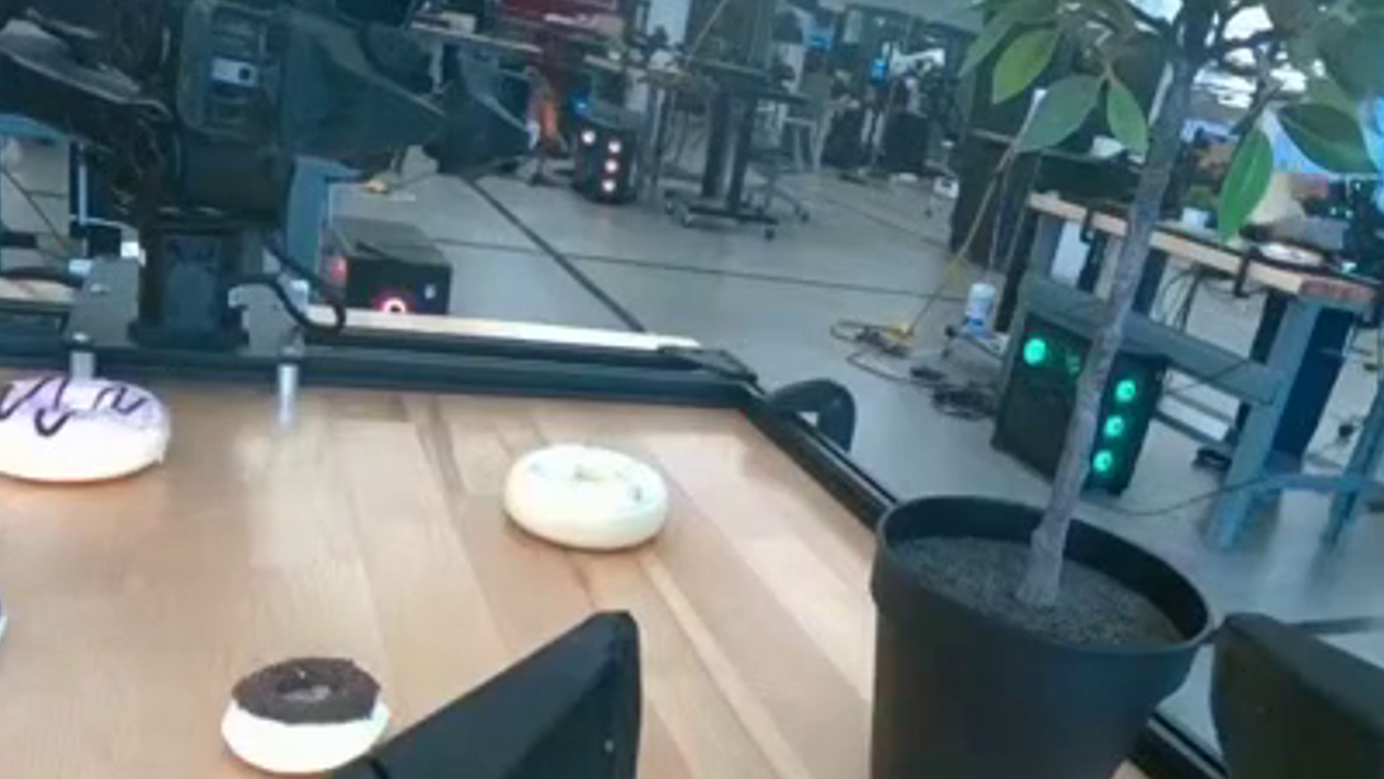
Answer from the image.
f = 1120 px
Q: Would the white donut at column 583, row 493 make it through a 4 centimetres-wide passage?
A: no
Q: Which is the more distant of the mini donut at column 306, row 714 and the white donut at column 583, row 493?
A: Depth comparison of the mini donut at column 306, row 714 and the white donut at column 583, row 493: the farther is the white donut.
